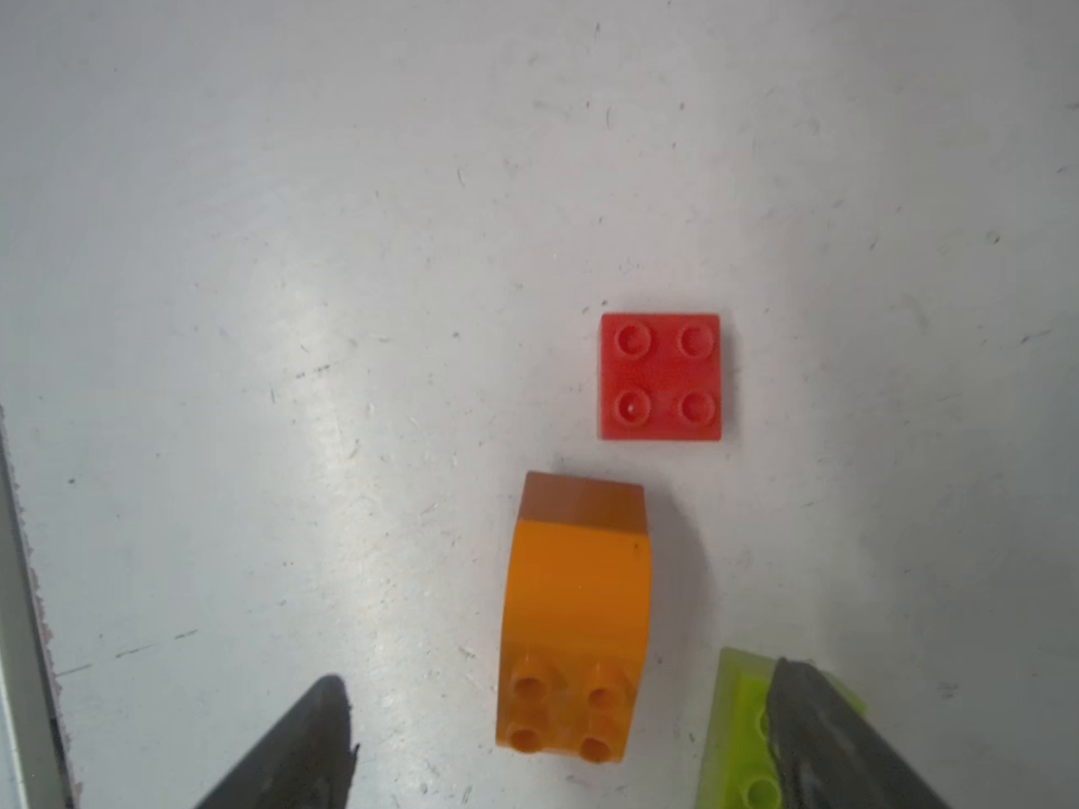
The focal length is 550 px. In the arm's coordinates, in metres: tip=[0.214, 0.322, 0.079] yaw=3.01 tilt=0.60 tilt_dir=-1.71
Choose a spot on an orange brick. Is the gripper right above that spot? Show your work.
Orange brick: pixel (575, 615)
Going straight down, the gripper lands at: (545, 647)
Gap right in the image: about 0.006 m
Gap up in the image: about 0.006 m
Image right, in the arm's axes = (cos(yaw), sin(yaw)) = (cos(3.01), sin(3.01)) = (-0.991, 0.131)
Image up, in the arm's axes = (-sin(yaw), cos(yaw)) = (-0.131, -0.991)
Move = gap right * image right + gap up * image up = 0.006 * (-0.991, 0.131) + 0.006 * (-0.131, -0.991) = (-0.007, -0.005) m
Goal = tip + move = (0.214, 0.322) + (-0.007, -0.005) = (0.207, 0.317) m
Distance to move = sqrt((-0.007)^2 + (-0.005)^2) = 0.009 m
Lined up (within 0.02 m)? 0.009 < 0.02, so yes
